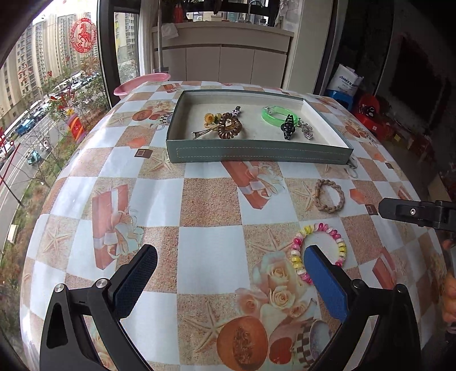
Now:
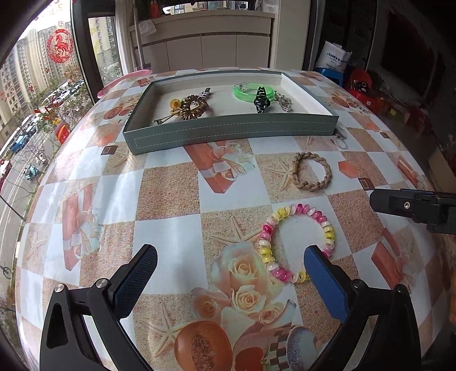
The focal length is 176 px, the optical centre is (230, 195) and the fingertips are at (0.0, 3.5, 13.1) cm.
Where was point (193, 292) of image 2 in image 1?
[237, 292]
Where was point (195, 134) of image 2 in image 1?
[233, 152]
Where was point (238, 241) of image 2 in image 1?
[274, 250]
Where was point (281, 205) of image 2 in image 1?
[306, 222]
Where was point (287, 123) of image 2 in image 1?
[310, 152]
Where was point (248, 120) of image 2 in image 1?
[278, 146]
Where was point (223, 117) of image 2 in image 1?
[258, 141]
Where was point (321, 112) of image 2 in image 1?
[338, 144]
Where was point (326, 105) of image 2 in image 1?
[341, 135]
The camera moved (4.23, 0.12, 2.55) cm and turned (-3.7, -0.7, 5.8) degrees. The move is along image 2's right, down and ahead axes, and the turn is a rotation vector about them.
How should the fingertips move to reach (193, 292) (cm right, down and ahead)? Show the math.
Match in image 1: (237, 292)
Lens distortion: too large to triangulate
Depth ≈ 11.3 cm
Right of the camera ≈ -2.7 cm
Down from the camera ≈ 7.1 cm
Offset = (right, down, depth) - fingertips = (-2.7, 7.1, 11.3) - (0.0, 3.5, 13.1) = (-2.7, 3.6, -1.8) cm
Between the fingers? no
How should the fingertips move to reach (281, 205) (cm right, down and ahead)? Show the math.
Match in image 1: (306, 222)
Lens distortion: too large to triangulate
Depth ≈ 15.7 cm
Right of the camera ≈ 4.7 cm
Down from the camera ≈ 0.9 cm
Offset = (right, down, depth) - fingertips = (4.7, 0.9, 15.7) - (0.0, 3.5, 13.1) = (4.7, -2.6, 2.6) cm
Between the fingers? no
